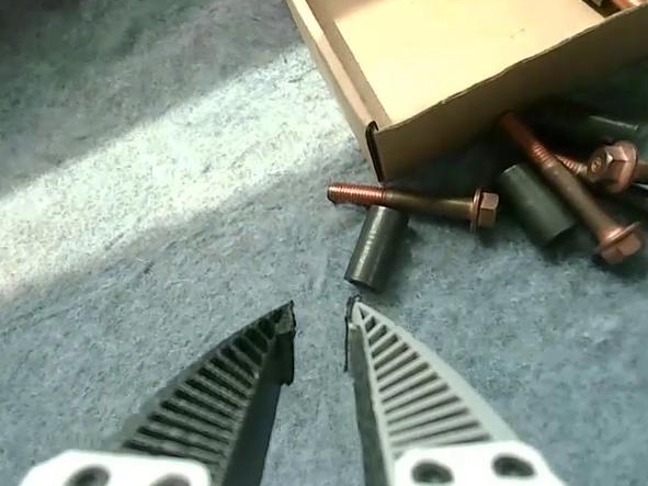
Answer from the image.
The loose bolt seen at x=412, y=203 has a depth from the camera of 21 cm.
The surface at x=47, y=418 has a depth from the camera of 24 cm.
The surface at x=154, y=65 has a depth from the camera of 29 cm.
